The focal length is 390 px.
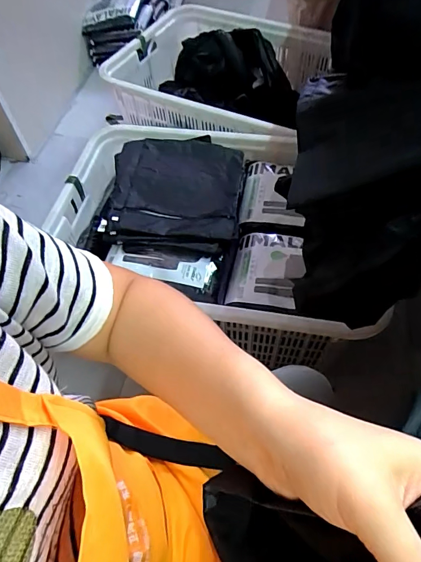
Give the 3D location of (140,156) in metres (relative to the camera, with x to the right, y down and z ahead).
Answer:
(-0.186, -0.331, 1.045)

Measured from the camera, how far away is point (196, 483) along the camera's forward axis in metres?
0.521

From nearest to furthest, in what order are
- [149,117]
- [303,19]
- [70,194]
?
[70,194]
[149,117]
[303,19]

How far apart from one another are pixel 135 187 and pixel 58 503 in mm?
864

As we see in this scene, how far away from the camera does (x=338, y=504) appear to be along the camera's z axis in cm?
15.7

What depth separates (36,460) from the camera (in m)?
0.221

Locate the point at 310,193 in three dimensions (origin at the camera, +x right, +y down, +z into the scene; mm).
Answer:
(96, -84, 380)

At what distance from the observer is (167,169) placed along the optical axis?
1.038 meters

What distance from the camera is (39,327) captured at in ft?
0.906

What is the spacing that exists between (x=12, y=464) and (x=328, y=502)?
0.162 m

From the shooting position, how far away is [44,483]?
0.223 metres

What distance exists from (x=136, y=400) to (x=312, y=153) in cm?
40.2

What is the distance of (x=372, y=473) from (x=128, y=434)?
1.265ft

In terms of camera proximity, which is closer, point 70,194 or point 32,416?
point 32,416

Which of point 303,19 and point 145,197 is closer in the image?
point 145,197

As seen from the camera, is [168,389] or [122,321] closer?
[168,389]

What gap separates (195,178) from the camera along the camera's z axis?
1.023 meters

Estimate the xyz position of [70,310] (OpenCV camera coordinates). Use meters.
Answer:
(-0.102, 0.022, 0.285)

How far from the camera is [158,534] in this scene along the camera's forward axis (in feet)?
1.308

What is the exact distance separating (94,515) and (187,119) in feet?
3.826

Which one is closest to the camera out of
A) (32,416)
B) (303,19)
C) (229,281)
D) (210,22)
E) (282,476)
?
(282,476)

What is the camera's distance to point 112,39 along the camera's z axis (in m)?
1.809

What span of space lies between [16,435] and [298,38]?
5.224 ft
